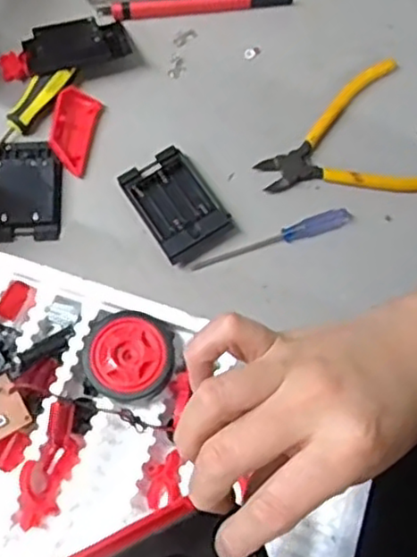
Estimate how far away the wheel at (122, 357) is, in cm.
44.1
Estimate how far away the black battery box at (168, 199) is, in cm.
50.9
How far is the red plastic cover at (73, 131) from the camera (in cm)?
52.8
